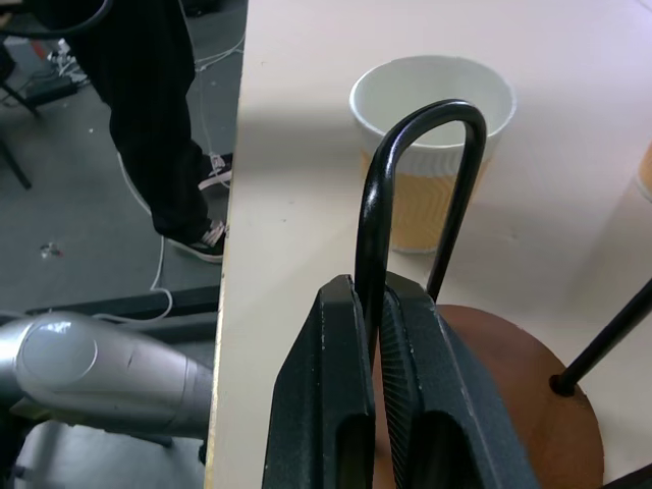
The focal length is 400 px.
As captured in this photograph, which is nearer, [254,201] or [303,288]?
[303,288]

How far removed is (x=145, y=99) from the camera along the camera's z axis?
91.3 cm

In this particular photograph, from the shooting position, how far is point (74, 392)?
338 millimetres

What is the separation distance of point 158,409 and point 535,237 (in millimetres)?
369

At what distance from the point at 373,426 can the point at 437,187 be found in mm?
149

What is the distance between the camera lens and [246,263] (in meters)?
0.244

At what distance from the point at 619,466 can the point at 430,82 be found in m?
0.199

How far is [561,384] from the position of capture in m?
0.169

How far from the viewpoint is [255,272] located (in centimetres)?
23.9

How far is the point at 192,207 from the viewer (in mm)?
1164

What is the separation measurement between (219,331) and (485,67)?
0.634 ft

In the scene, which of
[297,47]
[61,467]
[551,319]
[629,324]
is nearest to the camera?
[629,324]

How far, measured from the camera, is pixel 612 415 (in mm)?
174

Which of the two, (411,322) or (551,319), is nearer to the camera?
(411,322)

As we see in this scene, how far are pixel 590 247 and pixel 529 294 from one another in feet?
0.182

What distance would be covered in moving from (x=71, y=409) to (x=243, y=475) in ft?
0.805

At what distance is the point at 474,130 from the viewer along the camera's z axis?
0.102 meters

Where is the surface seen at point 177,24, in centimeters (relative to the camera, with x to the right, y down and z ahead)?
(-34.1, -52.4, 94.3)

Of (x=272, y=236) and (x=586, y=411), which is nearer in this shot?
(x=586, y=411)

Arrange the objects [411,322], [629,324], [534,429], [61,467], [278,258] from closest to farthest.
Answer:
[411,322] < [629,324] < [534,429] < [278,258] < [61,467]

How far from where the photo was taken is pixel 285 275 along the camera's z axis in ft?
0.776

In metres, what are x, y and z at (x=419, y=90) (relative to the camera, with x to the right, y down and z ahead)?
(0.054, -0.086, 0.221)

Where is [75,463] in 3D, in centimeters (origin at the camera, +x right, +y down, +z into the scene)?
(-58.0, 51.6, 93.8)
